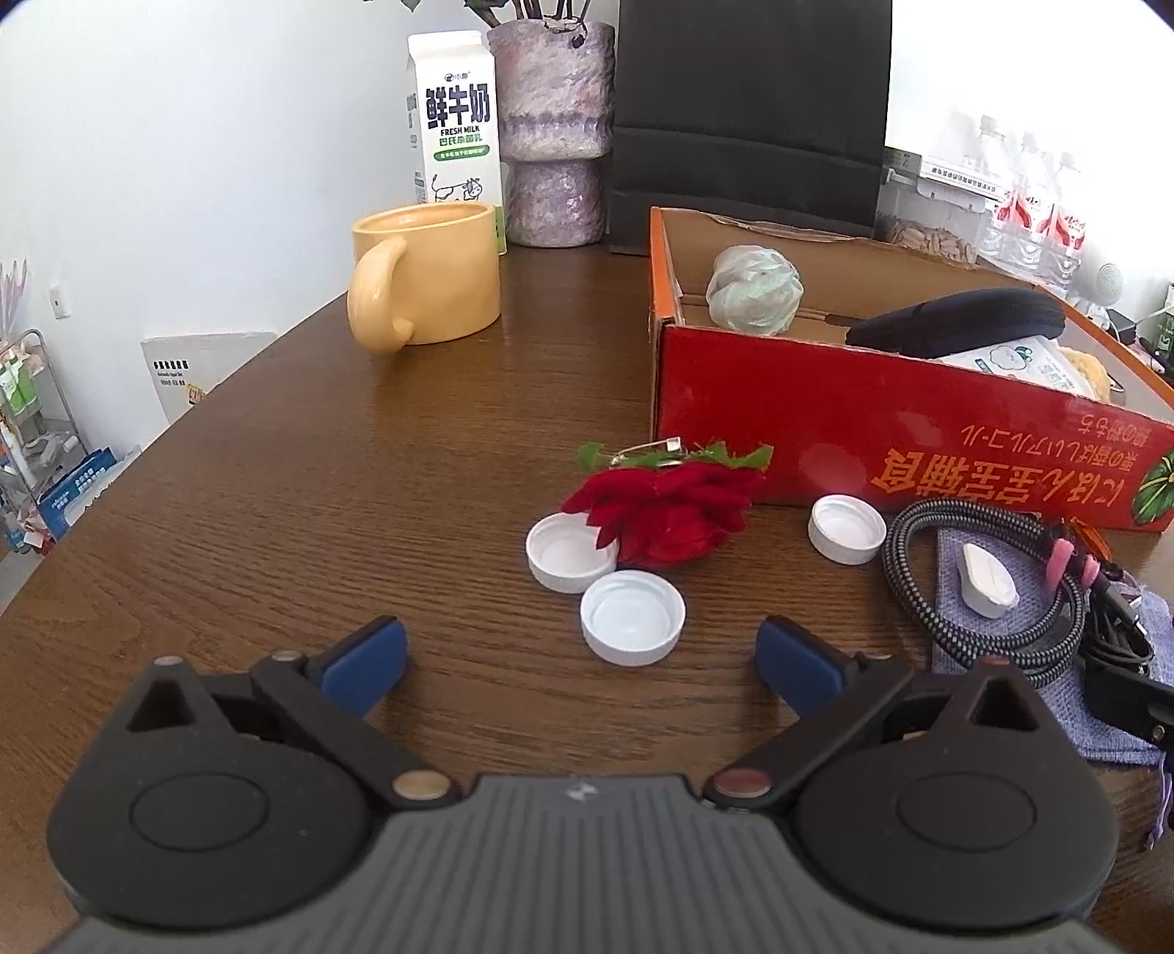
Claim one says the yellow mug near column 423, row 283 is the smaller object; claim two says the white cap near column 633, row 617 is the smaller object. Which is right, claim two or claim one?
Claim two.
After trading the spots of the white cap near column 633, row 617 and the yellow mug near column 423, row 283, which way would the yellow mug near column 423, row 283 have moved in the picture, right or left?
Right.
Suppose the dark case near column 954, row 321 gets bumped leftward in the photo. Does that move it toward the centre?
Yes.
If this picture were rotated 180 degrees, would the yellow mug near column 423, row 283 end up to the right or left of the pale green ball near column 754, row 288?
Right.
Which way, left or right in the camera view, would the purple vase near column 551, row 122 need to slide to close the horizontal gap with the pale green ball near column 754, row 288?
Right.
